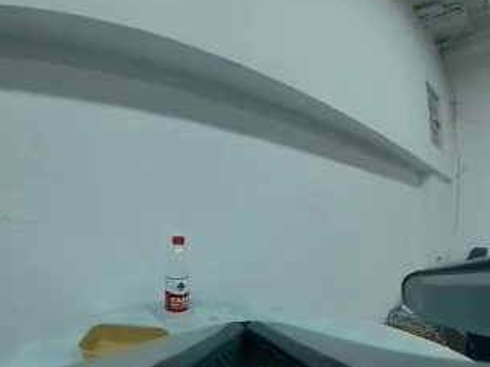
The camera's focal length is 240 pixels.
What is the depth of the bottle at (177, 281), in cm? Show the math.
True size ≈ 20.0 cm
Edges: (177, 236), (177, 312)
Size in the image = 312 - 236 = 76 px
Depth = focal length × true size / size in the image = 240 × 20.0 / 76 = 63.2 cm
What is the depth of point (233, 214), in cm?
88.5
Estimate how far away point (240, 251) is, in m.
0.899
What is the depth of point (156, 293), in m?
0.737
